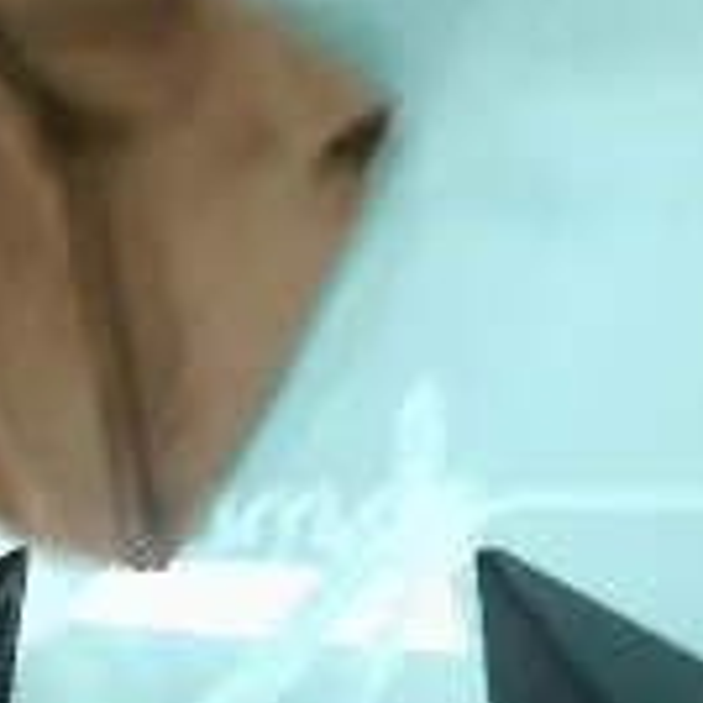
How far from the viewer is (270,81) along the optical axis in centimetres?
25.5

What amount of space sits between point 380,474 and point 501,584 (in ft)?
0.348

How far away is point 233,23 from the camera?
10.00 inches

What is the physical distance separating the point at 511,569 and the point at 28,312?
0.503 feet

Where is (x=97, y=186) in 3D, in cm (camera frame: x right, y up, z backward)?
(-6.1, 4.0, -28.5)

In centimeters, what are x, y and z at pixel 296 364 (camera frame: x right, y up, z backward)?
(-1.3, -0.3, -28.7)

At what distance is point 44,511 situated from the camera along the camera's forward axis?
0.315 metres

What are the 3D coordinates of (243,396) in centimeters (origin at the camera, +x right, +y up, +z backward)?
(-2.6, -1.1, -29.5)

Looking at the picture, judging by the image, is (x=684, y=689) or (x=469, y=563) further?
(x=469, y=563)

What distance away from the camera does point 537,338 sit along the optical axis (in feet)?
0.835

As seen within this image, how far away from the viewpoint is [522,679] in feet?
0.582

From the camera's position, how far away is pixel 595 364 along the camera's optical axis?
0.824ft

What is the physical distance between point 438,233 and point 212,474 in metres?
0.097

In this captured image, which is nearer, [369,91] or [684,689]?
[684,689]

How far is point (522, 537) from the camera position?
27.8cm

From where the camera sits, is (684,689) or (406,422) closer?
(684,689)

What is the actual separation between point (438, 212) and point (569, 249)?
2.8 cm

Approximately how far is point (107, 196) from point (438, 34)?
9.4 centimetres

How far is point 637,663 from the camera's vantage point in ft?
0.498

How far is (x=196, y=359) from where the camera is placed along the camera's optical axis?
0.297 m

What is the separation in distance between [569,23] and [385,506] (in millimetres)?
123
